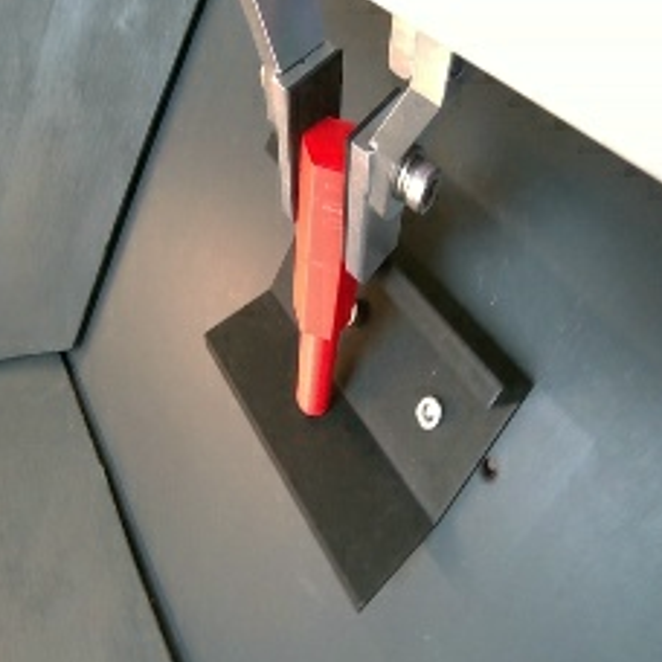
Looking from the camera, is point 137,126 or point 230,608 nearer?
point 230,608

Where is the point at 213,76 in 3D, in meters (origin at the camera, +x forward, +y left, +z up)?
(0.284, 0.076, 0.123)

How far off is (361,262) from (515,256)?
7.7cm

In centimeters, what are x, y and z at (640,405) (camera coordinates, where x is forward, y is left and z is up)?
(15.5, -10.4, -1.9)

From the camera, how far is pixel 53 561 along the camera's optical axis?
0.299 meters

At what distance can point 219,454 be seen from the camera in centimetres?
26.8

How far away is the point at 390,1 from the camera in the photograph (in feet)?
0.247

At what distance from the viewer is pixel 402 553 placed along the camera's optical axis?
0.589 feet

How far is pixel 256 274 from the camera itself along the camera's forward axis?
0.841 feet

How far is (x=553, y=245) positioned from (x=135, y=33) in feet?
0.897

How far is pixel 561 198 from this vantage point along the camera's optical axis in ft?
0.559

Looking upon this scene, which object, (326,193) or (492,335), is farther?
(492,335)

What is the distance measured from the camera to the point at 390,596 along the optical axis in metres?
0.204

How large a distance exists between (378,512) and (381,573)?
1.8 centimetres

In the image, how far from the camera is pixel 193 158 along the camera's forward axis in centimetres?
29.2

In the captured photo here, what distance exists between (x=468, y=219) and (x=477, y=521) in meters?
0.092

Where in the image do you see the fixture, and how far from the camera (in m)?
(387, 454), 0.199 m

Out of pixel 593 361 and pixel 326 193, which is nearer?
pixel 326 193
